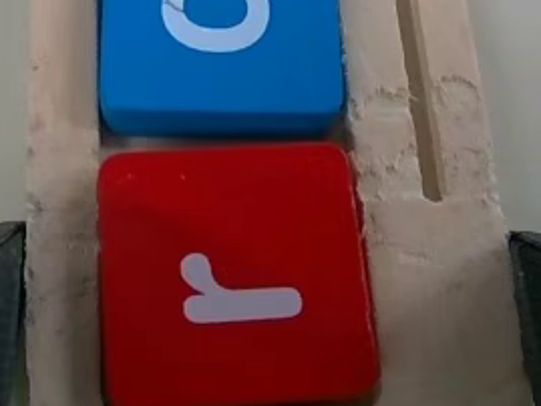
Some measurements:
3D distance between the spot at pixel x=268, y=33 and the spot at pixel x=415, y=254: 0.03 metres.
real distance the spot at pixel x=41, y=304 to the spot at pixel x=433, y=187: 0.05 metres.
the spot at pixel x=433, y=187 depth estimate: 0.10 metres.
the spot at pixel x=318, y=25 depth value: 0.11 metres.
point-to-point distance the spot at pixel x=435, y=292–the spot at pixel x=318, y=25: 0.04 metres.
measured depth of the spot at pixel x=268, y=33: 0.10 metres.
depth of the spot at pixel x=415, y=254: 0.10 metres.
